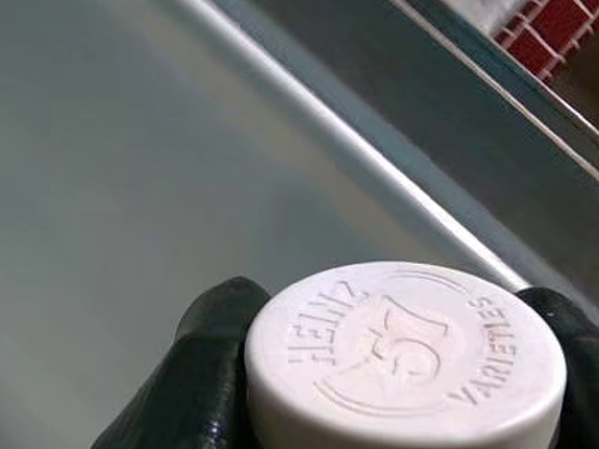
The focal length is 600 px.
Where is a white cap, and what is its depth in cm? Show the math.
Position in the image: (409, 380)
Opposite edges: (252, 415), (558, 415)
Size in the image = 558 − 252 = 306 px
True size ≈ 3.3 cm
Distance from the camera = focal length × true size ÷ size in the image = 600 × 3.3 ÷ 306 = 6.5 cm
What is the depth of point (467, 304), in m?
0.077
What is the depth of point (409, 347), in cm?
6.9
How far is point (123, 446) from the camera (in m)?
0.060
